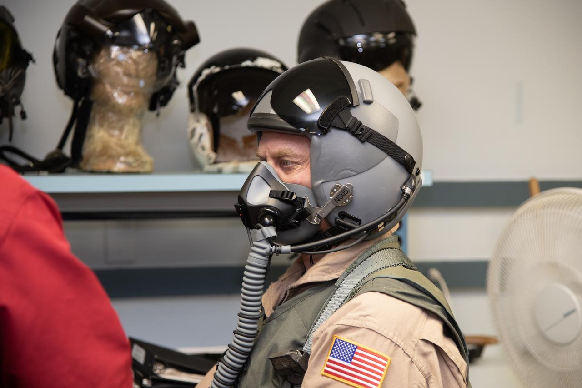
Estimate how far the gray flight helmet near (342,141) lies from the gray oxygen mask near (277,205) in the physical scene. 0.5 ft
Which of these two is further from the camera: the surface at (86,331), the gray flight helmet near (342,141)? The gray flight helmet near (342,141)
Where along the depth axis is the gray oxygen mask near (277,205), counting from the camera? 4.3 ft
